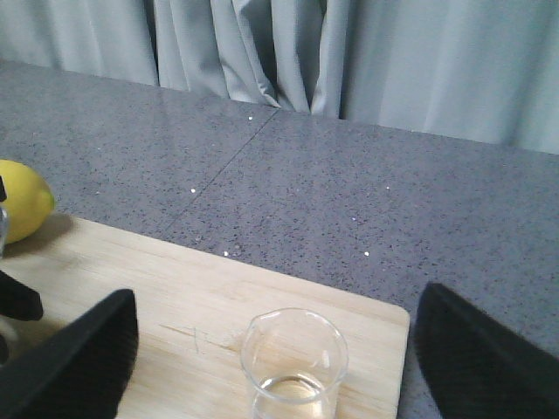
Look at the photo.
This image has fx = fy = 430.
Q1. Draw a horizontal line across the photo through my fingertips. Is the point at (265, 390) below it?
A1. yes

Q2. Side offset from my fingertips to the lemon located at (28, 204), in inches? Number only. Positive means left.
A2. 7.2

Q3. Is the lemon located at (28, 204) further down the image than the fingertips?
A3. no

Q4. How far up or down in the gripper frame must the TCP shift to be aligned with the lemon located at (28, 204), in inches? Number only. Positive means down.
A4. 1.7

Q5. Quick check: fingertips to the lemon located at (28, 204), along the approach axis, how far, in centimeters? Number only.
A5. 19.7

